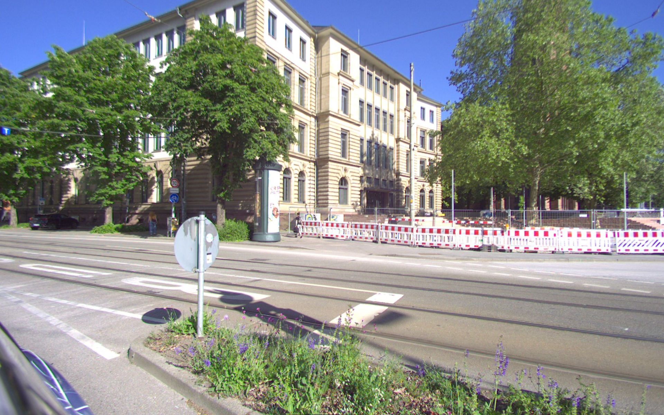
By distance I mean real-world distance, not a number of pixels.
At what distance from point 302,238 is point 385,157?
24862 millimetres

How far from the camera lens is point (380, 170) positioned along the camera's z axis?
42592 millimetres

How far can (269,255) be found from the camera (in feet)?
45.0

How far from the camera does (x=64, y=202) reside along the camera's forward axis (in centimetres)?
4016

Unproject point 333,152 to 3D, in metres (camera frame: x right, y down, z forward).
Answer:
(0.64, -5.23, 34.53)

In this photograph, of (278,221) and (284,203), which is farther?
(284,203)

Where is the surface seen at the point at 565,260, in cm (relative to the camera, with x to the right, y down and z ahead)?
(884, 196, 1277)

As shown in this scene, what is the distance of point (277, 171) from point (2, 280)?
43.4ft

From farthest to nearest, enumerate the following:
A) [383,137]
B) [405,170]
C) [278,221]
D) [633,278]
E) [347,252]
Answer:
[405,170], [383,137], [278,221], [347,252], [633,278]

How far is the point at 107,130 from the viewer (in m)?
23.9

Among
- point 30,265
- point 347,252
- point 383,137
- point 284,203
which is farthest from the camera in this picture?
point 383,137

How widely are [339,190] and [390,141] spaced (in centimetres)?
1310

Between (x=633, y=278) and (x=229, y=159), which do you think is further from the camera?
(x=229, y=159)

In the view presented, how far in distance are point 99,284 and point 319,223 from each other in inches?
619

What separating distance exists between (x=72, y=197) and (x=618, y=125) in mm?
52082

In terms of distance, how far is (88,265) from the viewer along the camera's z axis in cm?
1022

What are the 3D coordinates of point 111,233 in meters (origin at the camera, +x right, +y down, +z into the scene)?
(-16.21, 1.97, 25.93)

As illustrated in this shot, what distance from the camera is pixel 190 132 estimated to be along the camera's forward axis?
17577mm

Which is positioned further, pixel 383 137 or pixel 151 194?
pixel 383 137

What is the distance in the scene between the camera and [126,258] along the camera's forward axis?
11909 mm

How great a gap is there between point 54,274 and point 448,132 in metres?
29.1

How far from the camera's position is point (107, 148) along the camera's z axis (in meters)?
25.3

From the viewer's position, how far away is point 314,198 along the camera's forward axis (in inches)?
1368
